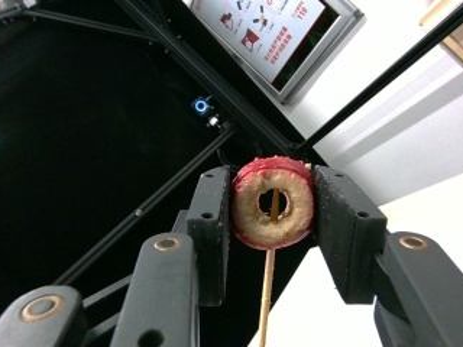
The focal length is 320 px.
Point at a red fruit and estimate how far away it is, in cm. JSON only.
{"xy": [279, 172], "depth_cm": 9.6}
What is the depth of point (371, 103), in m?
1.466
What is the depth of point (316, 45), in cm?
142.9
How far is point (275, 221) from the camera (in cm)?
10.1
